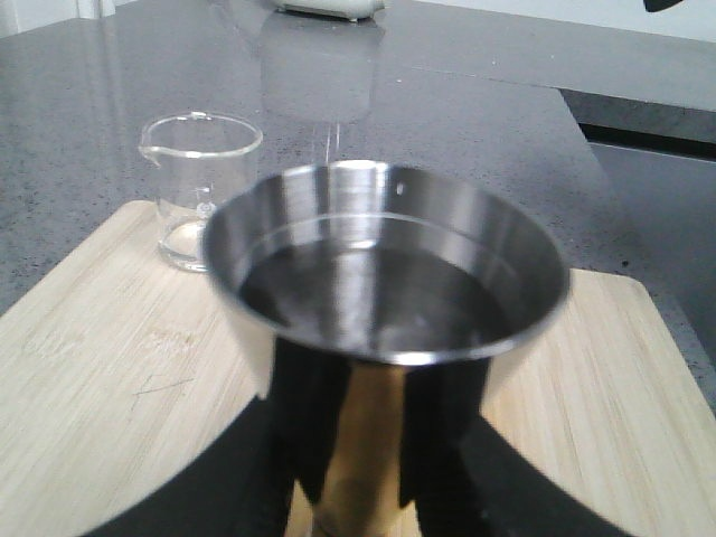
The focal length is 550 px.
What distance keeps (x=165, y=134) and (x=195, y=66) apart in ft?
1.313

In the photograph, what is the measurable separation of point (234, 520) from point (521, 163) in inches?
17.50

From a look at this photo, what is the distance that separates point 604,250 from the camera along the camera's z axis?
354 millimetres

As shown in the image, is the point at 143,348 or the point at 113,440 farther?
the point at 143,348

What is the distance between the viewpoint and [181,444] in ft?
0.590

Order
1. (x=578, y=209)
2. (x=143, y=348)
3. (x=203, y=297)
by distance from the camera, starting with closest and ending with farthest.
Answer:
(x=143, y=348)
(x=203, y=297)
(x=578, y=209)

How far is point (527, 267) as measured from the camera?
83 millimetres

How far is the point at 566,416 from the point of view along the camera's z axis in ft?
0.684

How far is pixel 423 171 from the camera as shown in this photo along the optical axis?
0.313ft

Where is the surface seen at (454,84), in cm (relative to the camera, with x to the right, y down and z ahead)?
(11.6, -19.5, 66.6)

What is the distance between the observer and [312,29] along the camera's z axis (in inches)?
33.39

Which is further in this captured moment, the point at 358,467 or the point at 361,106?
the point at 361,106

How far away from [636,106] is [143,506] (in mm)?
751

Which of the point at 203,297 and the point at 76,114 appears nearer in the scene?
the point at 203,297

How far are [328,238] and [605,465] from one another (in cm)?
15.0

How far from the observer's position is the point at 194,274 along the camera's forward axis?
25.6 centimetres

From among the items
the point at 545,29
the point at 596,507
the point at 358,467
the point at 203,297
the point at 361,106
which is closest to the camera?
the point at 358,467

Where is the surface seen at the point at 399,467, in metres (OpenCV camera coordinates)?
(0.006, 0.031, 0.079)

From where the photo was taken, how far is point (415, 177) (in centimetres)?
9.6

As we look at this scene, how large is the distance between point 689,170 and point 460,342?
74.5 centimetres

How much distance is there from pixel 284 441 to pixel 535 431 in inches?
5.70

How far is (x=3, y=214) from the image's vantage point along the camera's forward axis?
0.312 meters

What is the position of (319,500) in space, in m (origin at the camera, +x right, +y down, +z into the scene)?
(-0.006, 0.042, 0.092)
